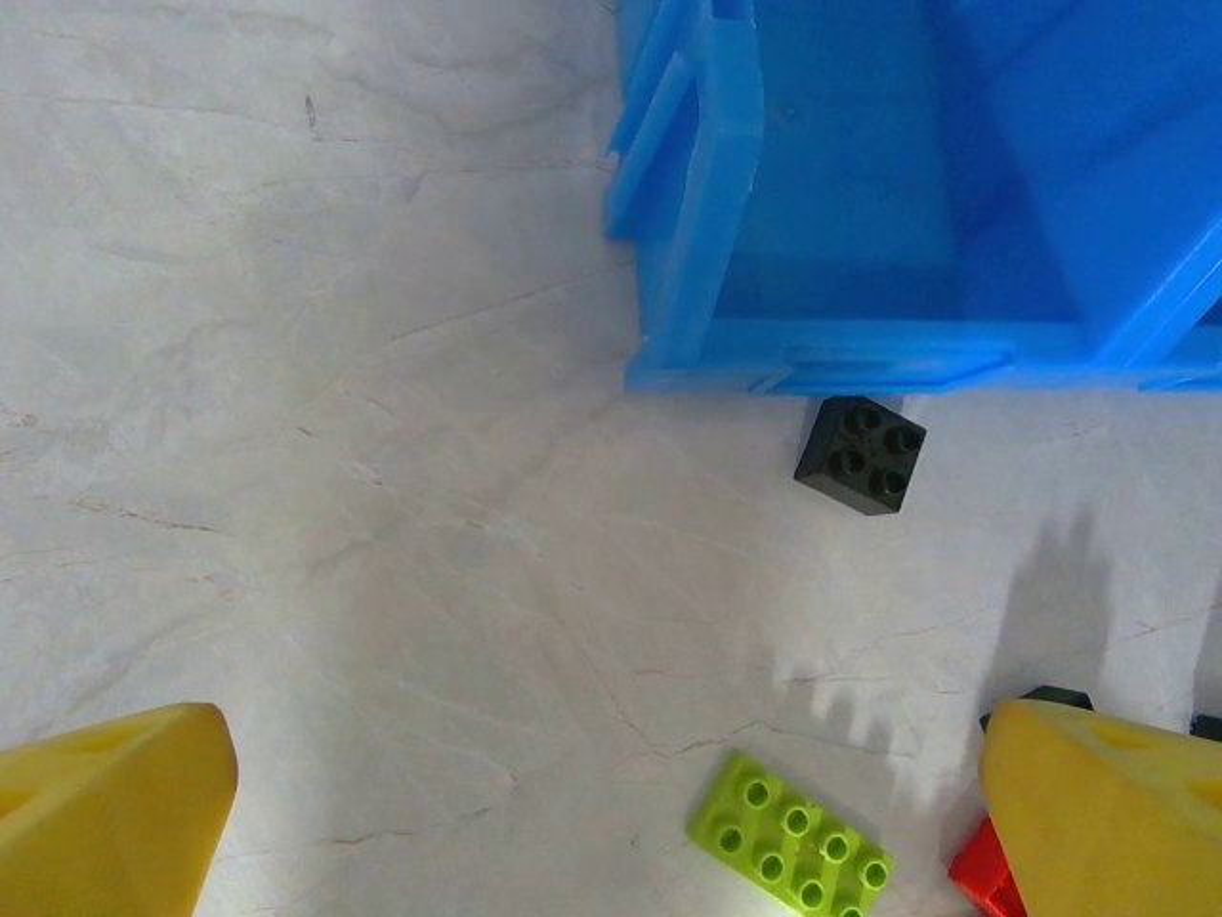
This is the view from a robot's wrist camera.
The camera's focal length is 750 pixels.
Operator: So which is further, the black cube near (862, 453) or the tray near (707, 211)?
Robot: the black cube
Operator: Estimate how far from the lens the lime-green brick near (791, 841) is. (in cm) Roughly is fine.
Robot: 24 cm
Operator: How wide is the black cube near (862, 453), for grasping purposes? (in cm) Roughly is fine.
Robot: 4 cm
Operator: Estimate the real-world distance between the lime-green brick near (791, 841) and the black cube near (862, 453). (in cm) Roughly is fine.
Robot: 13 cm
